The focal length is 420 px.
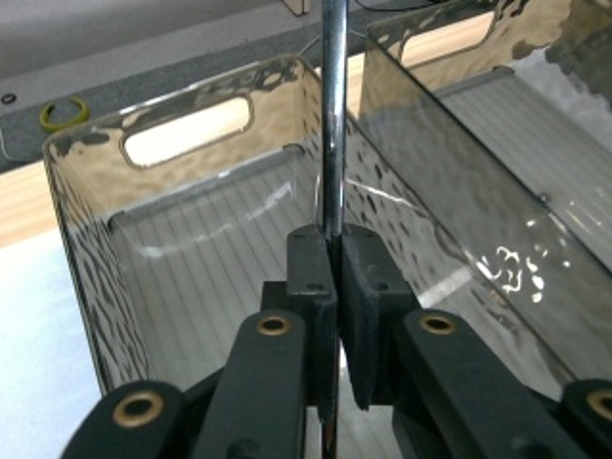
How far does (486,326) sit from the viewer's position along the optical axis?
0.233 metres

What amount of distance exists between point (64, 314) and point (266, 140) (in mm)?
171

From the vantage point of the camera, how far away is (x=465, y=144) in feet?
0.715

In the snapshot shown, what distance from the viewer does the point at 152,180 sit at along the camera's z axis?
0.905 ft

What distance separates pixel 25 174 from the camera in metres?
0.325

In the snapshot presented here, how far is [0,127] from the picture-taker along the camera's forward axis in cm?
127.9

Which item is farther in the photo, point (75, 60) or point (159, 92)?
point (75, 60)

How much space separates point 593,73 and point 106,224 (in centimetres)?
35.3

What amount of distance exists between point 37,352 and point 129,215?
0.099 meters

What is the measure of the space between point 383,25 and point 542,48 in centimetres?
14.2

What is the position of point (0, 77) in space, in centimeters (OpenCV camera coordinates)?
(-108.0, -53.9, 142.2)

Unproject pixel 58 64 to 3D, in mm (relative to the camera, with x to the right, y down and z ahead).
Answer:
(-895, -598, 1458)

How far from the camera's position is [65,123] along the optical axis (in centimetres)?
127.5

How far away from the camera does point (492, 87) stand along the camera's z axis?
34.7cm

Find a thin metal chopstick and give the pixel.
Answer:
(331, 106)

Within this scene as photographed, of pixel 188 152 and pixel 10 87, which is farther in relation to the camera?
pixel 10 87

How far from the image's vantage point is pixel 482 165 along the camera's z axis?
212 millimetres

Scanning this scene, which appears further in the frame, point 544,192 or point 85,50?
point 85,50
